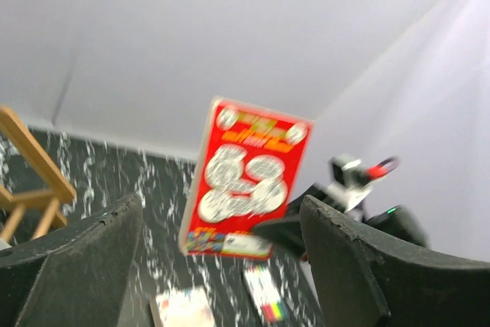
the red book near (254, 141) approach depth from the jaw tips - 17 centimeters
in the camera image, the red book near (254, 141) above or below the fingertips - Above
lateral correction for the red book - Right by 4 centimeters
